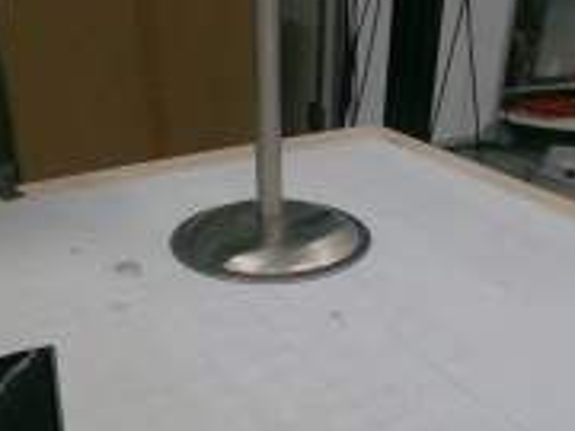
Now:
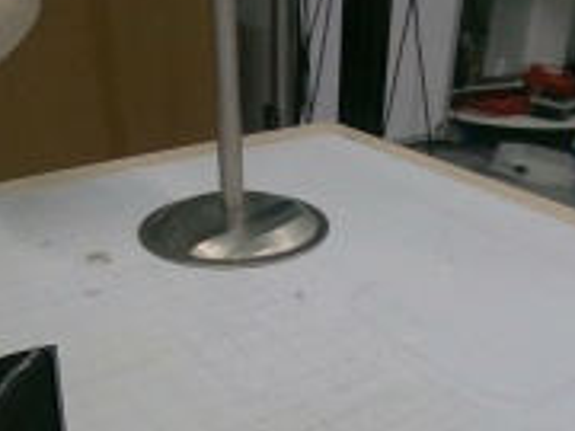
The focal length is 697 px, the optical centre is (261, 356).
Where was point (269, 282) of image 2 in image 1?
[305, 300]
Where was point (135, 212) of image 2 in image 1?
[170, 219]
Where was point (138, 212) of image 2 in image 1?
[173, 219]
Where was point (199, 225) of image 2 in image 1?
[234, 235]
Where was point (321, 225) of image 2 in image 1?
[362, 238]
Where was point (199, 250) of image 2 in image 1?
[233, 263]
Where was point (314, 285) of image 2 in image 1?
[353, 305]
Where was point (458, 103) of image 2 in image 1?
[508, 104]
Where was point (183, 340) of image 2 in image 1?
[211, 362]
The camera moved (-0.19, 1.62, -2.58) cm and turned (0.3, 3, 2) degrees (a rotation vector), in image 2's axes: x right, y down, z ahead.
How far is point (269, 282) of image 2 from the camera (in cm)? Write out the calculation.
Match in image 1: (305, 300)
Lens distortion: small
Without the rotation = (305, 300) rotated by (-0.3, -3, -2) degrees = (267, 303)
Parallax in y = 303 - 282 = 21 px
Pixels from centre = 303 - 356 = -53 px
Depth = (focal length * move down - pixels from centre * move ahead) / parallax = (697 * 1.62 - (-53) * (-2.58)) / 21 = (1129.14 - 136.74) / 21 = 992.4 / 21 = 47.3 cm
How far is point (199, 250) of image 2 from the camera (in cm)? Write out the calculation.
Match in image 1: (233, 263)
Lens distortion: small
Without the rotation = (233, 263) rotated by (-0.3, -3, -2) degrees = (193, 268)
Parallax in y = 268 - 250 = 18 px
Pixels from centre = 268 - 356 = -88 px
Depth = (focal length * move down - pixels from centre * move ahead) / parallax = (697 * 1.62 - (-88) * (-2.58)) / 18 = (1129.14 - 227.04) / 18 = 902.1 / 18 = 50.1 cm
